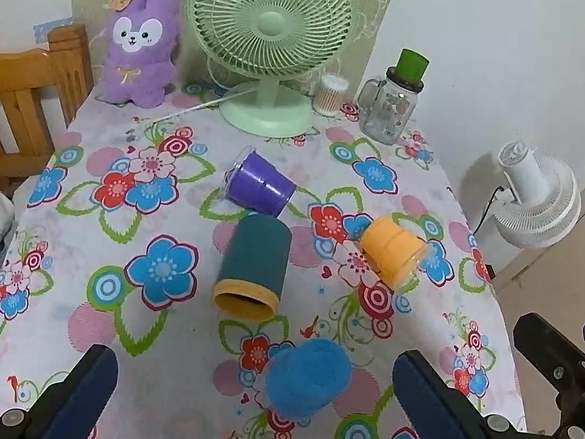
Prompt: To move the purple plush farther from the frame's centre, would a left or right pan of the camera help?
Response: right

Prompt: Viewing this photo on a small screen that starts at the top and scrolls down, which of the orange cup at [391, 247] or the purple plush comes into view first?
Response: the purple plush

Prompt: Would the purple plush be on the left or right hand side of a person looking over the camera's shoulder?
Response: left

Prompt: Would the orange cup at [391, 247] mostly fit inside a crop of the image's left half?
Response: no

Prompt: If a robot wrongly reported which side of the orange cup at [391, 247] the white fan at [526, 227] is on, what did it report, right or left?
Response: left

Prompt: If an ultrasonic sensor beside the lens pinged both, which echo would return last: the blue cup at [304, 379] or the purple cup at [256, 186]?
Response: the purple cup

